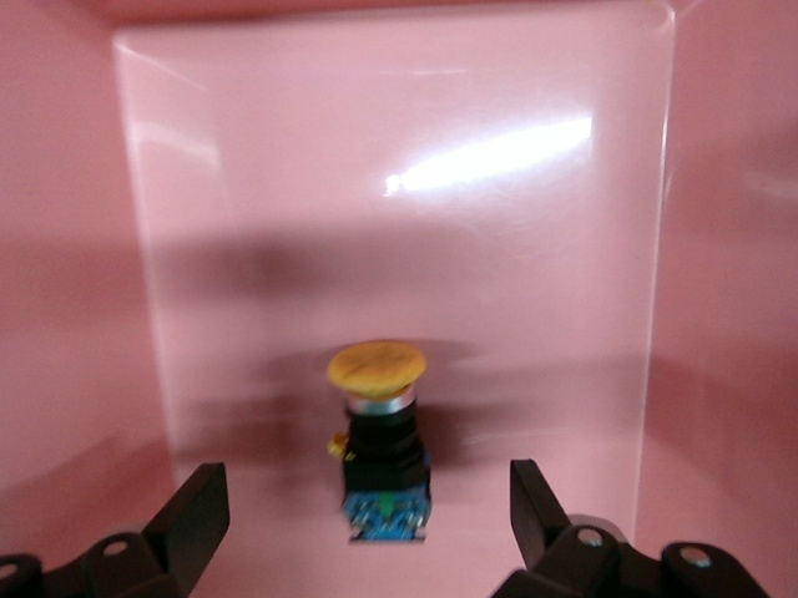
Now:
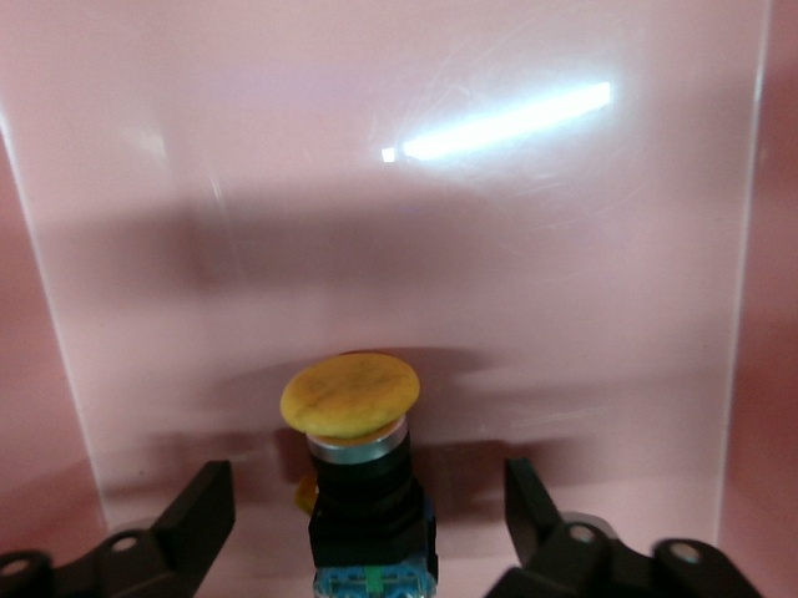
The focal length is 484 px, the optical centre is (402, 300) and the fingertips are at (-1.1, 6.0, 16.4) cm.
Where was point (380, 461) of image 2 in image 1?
[396, 414]
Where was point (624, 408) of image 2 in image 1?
[569, 384]
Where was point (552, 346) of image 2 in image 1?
[521, 341]
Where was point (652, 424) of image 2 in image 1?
[590, 397]
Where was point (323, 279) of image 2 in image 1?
[352, 287]
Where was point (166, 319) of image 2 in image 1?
[233, 315]
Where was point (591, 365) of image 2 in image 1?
[547, 354]
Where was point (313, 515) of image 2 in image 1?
[345, 455]
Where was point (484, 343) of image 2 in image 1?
[471, 337]
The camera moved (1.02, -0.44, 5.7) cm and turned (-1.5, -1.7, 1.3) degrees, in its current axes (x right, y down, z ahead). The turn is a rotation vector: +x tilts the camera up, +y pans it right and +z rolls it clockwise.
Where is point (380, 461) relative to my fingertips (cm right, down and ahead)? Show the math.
Match in image 1: (396, 414)
Lens distortion: small
Without the rotation = (396, 414) rotated by (1.5, 1.7, -1.3) degrees = (413, 401)
Parallax in y = 401 - 461 = -60 px
Pixels from centre = 401 - 300 = 101 px
Depth = (focal length × move down - pixels from centre × move ahead) / parallax = (484 × (-0.44) - 101 × 5.7) / (-60) = (-212.96 - 575.7) / (-60) = -788.66 / (-60) = 13.1 cm
Right of the camera = (x - centre x) × depth / focal length = (380 - 402) × 13.1 / 484 = -0.6 cm
Down from the camera = (y - centre y) × depth / focal length = (461 - 300) × 13.1 / 484 = 4.4 cm
From the fingertips = (right, down, depth) - fingertips = (-0.6, 4.4, 13.1) - (-1.1, 6.0, 16.4) = (0.5, -1.6, -3.3) cm
Between the fingers? no
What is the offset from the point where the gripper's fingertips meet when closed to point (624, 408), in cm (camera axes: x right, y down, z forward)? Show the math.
Match in image 1: (569, 384)
Lens distortion: small
Without the rotation = (569, 384) rotated by (1.5, 1.7, -1.3) degrees = (586, 368)
Parallax in y = 368 - 408 = -40 px
Pixels from centre = 368 - 300 = 68 px
Depth = (focal length × move down - pixels from centre × move ahead) / parallax = (484 × (-0.44) - 68 × 5.7) / (-40) = (-212.96 - 387.6) / (-40) = -600.56 / (-40) = 15.0 cm
Right of the camera = (x - centre x) × depth / focal length = (624 - 402) × 15.0 / 484 = 6.9 cm
Down from the camera = (y - centre y) × depth / focal length = (408 - 300) × 15.0 / 484 = 3.3 cm
From the fingertips = (right, down, depth) - fingertips = (6.9, 3.3, 15.0) - (-1.1, 6.0, 16.4) = (8.0, -2.7, -1.4) cm
Between the fingers? no
